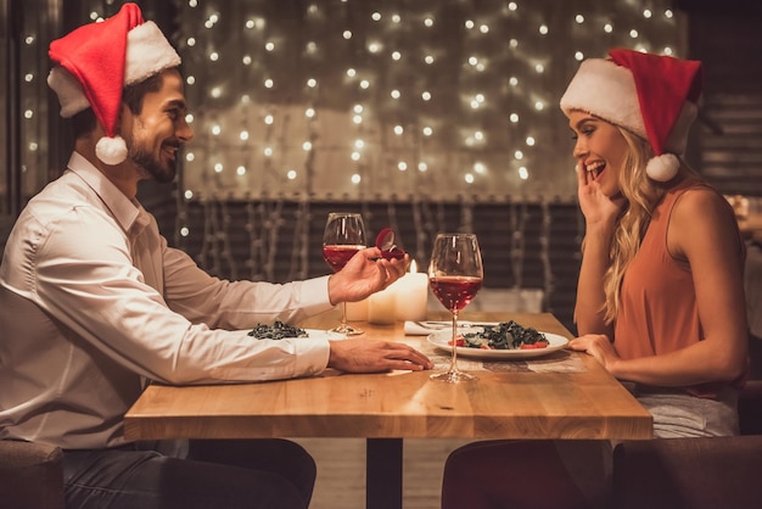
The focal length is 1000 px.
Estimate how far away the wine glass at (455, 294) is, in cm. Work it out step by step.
Endpoints: (455, 233), (455, 383)
Real span ≈ 28.7 cm
Span in the image = 383 - 233 = 150 px
Depth = focal length × real span / span in the image = 1000 × 28.7 / 150 = 191.3 cm
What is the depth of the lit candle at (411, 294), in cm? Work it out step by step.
Endpoints: (412, 260), (414, 320)
Real span ≈ 15.5 cm
Span in the image = √((414 - 412)² + (320 - 260)²) = 60 px
Depth = focal length × real span / span in the image = 1000 × 15.5 / 60 = 258.3 cm
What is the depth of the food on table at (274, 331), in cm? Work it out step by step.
Endpoints: (247, 334), (308, 334)
Real span ≈ 13.1 cm
Span in the image = 308 - 247 = 61 px
Depth = focal length × real span / span in the image = 1000 × 13.1 / 61 = 214.8 cm
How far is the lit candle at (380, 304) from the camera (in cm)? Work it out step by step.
Endpoints: (390, 285), (390, 324)
Real span ≈ 10.0 cm
Span in the image = 324 - 285 = 39 px
Depth = focal length × real span / span in the image = 1000 × 10.0 / 39 = 256.4 cm
